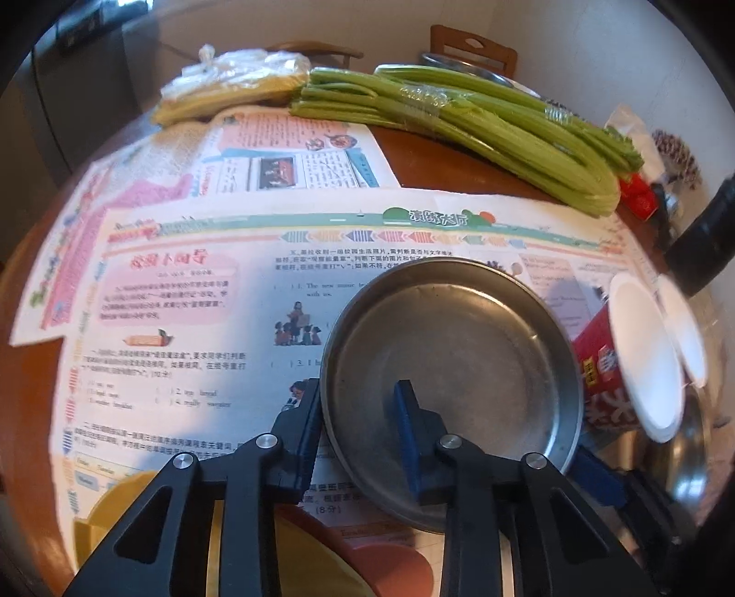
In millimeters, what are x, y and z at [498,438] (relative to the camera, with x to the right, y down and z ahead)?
(67, 61, 118)

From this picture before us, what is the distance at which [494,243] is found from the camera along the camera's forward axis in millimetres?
186

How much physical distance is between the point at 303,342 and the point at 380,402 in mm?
48

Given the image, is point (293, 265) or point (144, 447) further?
point (293, 265)

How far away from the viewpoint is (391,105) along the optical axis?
232mm

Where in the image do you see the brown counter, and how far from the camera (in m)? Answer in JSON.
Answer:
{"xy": [440, 160], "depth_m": 0.236}

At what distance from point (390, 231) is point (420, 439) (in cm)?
13.3

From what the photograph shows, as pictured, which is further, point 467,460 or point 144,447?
point 144,447

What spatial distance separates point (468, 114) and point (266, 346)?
271 millimetres

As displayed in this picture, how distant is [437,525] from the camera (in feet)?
0.292

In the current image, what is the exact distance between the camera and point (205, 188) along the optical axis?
0.592 feet

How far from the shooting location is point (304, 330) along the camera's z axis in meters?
0.142

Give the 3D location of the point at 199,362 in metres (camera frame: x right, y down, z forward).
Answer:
(-0.083, 0.024, 0.125)

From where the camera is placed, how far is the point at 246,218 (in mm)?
170

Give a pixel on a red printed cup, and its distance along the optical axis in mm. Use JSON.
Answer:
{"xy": [602, 372], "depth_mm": 107}

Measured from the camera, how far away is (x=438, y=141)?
0.839 feet

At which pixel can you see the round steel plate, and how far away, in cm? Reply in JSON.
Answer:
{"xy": [452, 391], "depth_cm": 12.8}

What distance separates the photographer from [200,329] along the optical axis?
13.3cm

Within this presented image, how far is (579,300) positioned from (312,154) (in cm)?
25.3
